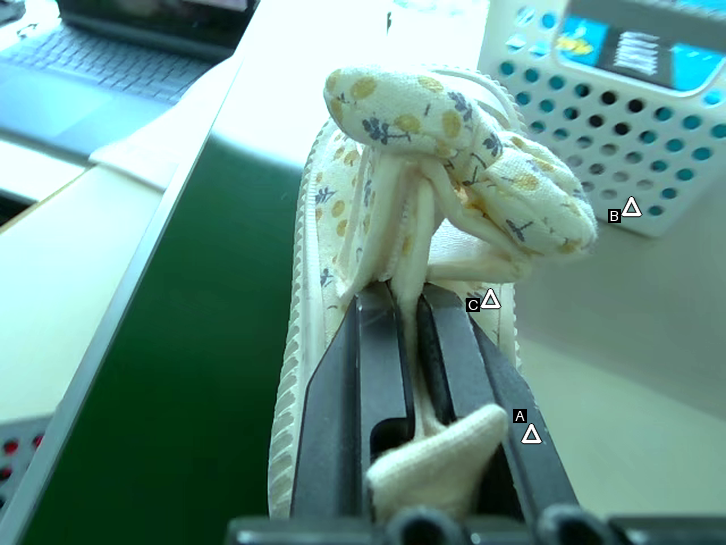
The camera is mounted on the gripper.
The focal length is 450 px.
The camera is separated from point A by 6.3 cm.
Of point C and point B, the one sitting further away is point B.
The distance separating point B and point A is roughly 28.8 cm.
